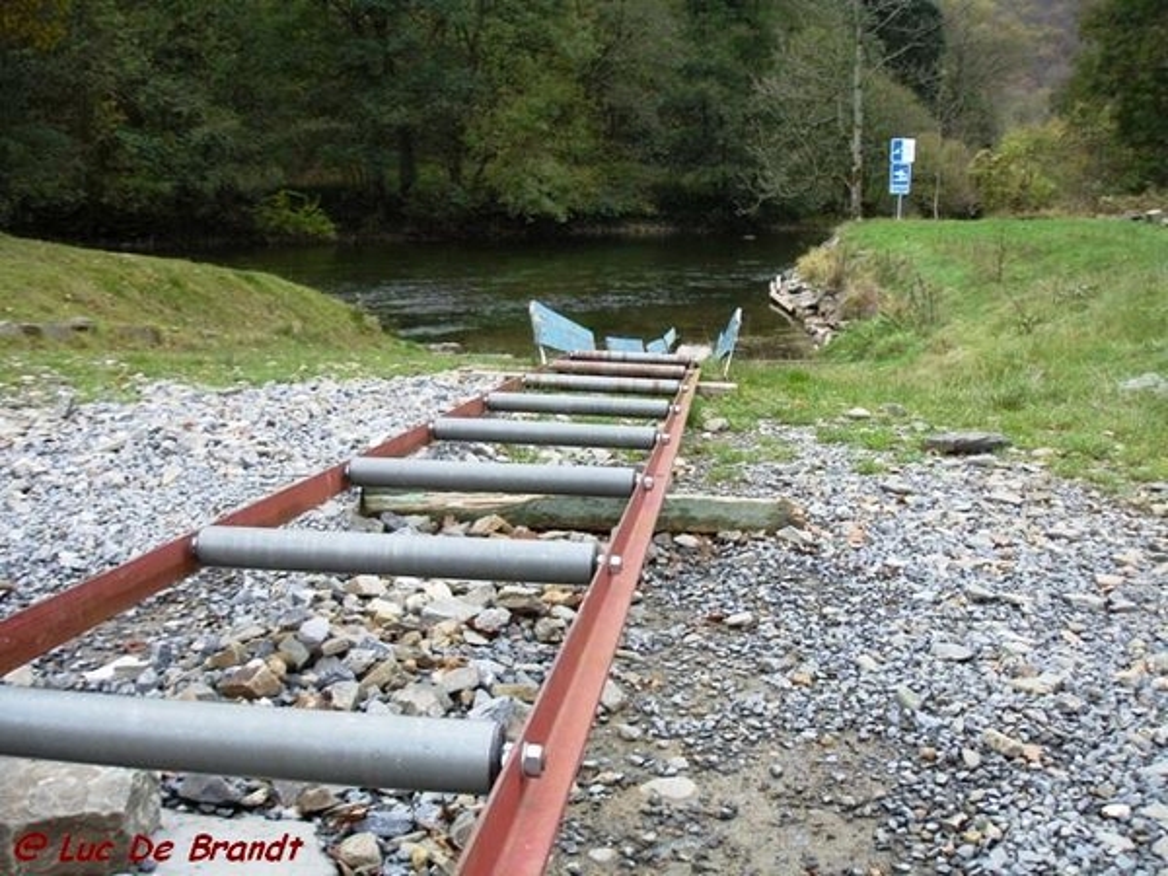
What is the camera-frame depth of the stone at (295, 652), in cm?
313.3
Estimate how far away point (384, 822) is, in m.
2.375
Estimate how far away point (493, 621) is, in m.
3.492
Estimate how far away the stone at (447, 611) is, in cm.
352.5
